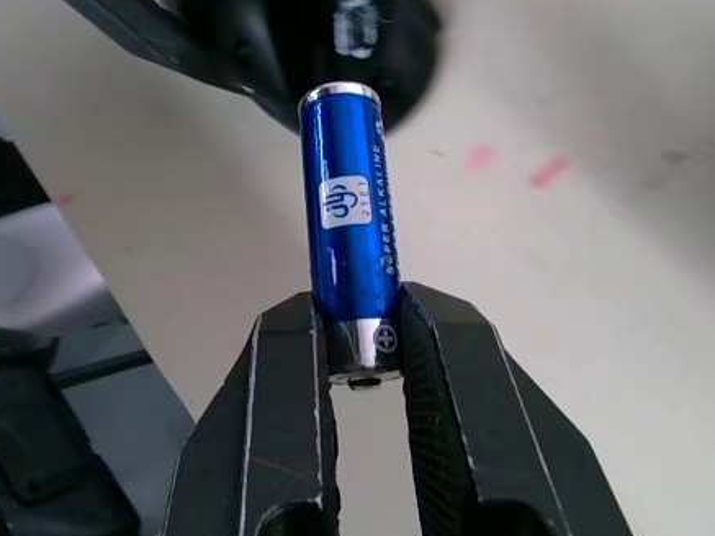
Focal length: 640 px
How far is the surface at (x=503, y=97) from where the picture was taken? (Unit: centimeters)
Approximately 18 cm.
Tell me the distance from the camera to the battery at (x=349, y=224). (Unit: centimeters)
Approximately 10 cm.
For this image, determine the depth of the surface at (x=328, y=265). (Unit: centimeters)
Approximately 10 cm.
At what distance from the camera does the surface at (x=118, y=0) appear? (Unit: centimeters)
Approximately 17 cm.
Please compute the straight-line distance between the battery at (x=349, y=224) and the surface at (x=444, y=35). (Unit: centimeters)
Approximately 11 cm.
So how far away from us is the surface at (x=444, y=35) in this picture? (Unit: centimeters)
Approximately 19 cm.
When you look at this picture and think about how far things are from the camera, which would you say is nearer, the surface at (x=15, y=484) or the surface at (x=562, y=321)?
The surface at (x=562, y=321).
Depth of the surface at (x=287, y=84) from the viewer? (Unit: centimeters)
Approximately 18 cm.
